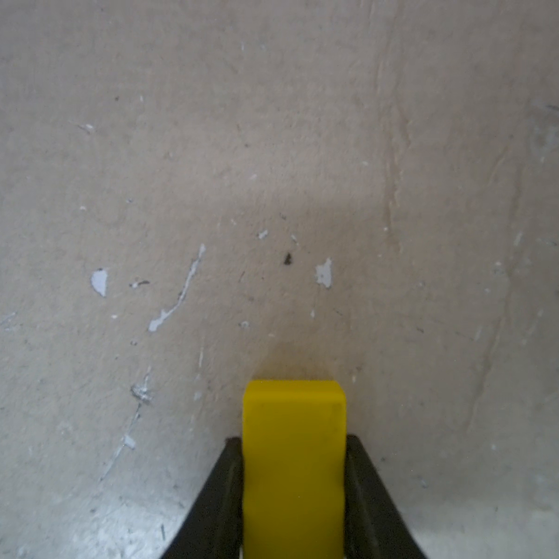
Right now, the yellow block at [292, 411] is 0.02 m from the gripper tips.
